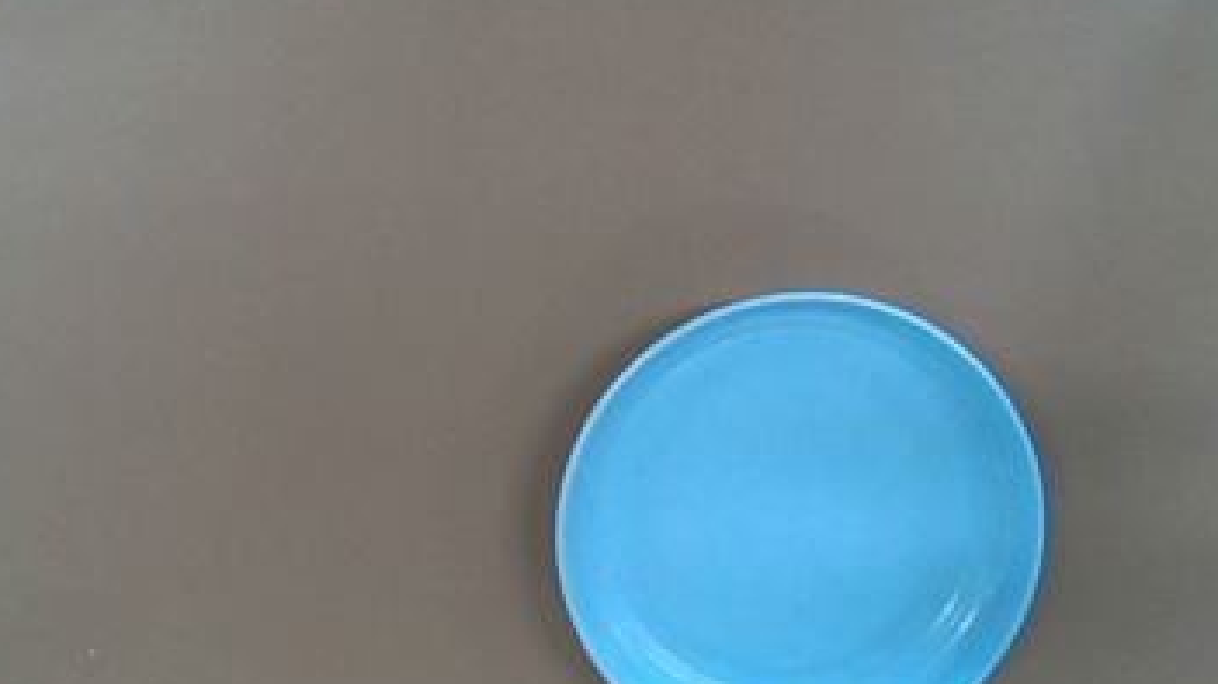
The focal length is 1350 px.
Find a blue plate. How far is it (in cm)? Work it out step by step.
Location: (799, 508)
Edge pixels: (556, 527), (1042, 527)
Size in pixels = 1042 - 556 = 486 px
True size ≈ 20.0 cm
Depth = focal length * true size / size in pixels = 1350 * 20.0 / 486 = 55.6 cm
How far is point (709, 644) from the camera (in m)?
0.572
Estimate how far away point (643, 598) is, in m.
0.569
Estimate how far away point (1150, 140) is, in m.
0.545
